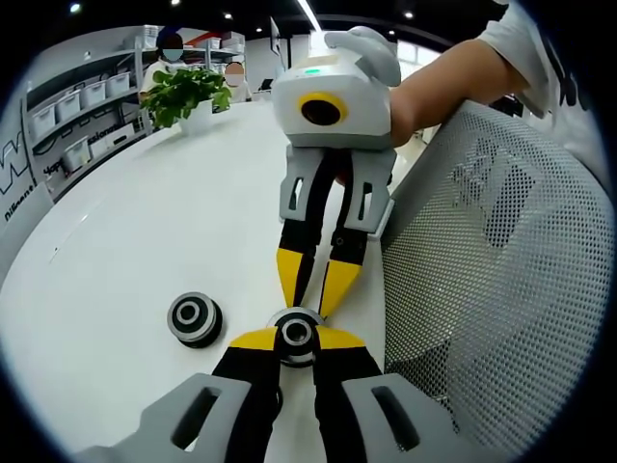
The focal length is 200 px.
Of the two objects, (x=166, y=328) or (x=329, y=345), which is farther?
(x=166, y=328)

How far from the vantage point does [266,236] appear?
214mm

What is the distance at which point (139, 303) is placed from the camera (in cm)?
14.3

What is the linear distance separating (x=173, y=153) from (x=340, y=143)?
1.862 feet

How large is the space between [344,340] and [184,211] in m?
0.26

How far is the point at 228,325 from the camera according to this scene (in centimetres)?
14.0

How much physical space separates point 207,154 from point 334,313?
45.2 centimetres

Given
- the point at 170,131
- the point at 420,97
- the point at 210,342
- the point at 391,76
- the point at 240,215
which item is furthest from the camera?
the point at 170,131

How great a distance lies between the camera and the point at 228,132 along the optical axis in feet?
1.93

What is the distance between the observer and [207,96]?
55.4cm

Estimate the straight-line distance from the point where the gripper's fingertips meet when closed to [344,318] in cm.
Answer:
4.3

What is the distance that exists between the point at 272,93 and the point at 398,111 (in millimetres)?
124

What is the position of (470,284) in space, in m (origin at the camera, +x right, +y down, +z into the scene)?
(0.126, 0.036, 0.114)

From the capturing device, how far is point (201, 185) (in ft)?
1.00

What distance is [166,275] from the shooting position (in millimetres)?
171

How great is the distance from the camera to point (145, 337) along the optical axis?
12.0 centimetres

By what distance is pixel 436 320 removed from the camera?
0.423ft

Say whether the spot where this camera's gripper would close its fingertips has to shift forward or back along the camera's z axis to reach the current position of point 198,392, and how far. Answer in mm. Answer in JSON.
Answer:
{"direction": "back", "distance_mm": 68}

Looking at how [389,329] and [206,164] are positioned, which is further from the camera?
[206,164]

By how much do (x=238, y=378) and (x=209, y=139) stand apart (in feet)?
2.15

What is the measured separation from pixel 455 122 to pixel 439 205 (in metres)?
0.10

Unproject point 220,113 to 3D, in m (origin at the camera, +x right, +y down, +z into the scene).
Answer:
(-0.548, -0.789, 1.063)

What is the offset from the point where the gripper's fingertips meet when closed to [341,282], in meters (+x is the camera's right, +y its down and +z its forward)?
(0.020, -0.028, 0.015)

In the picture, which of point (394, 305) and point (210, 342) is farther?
point (394, 305)

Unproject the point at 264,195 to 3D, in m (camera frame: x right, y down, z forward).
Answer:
(-0.056, -0.056, 0.274)

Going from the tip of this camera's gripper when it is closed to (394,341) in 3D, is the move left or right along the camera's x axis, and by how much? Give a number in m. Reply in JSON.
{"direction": "right", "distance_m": 0.072}

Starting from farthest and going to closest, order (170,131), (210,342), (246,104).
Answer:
(246,104) > (170,131) > (210,342)
